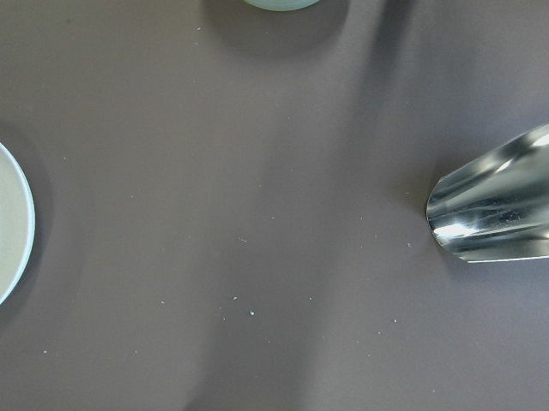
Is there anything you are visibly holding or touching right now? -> Nothing that can be seen.
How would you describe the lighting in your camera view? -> Rather dim, with soft shadows.
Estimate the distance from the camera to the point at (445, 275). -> 320 mm.
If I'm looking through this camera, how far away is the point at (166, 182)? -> 356 mm.
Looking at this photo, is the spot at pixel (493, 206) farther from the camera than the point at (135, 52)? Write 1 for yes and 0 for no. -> 0
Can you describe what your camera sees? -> A dull grey-brown surface dotted with small pale specks, with a shiny curved metal object at the right and parts of pale rounded objects at the left and top edges.
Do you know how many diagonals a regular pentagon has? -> A regular pentagon has five diagonals.
